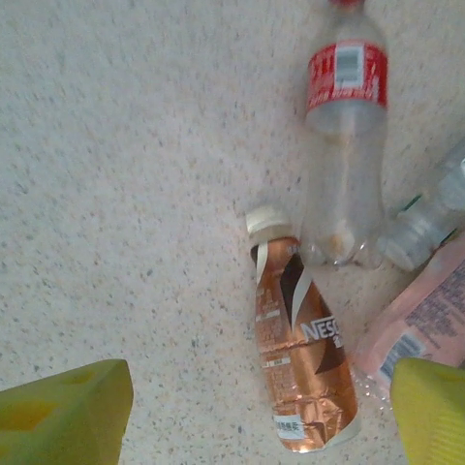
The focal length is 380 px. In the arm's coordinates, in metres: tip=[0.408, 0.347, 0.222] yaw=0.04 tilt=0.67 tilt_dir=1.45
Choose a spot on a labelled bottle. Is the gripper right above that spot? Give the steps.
Labelled bottle: pixel (310, 387)
Spot straight below the gripper: (226, 333)
Offset right in the picture ≈ 0.049 m
Offset up in the picture ≈ -0.030 m
Picture right, in the arm's axes = (cos(yaw), sin(yaw)) = (cos(0.04), sin(0.04)) = (0.999, 0.040)
Picture up, in the arm's axes = (-sin(yaw), cos(yaw)) = (-0.040, 0.999)
Move = offset right * picture right + offset up * picture up = 0.049 * (0.999, 0.040) + (-0.030) * (-0.040, 0.999) = (0.050, -0.028) m
New position = tip + move = (0.408, 0.347) + (0.050, -0.028) = (0.458, 0.319) m
Distance to move = sqrt(0.050^2 + (-0.028)^2) = 0.057 m
Lined up (within 0.02 m)? 0.057 >= 0.02, so no
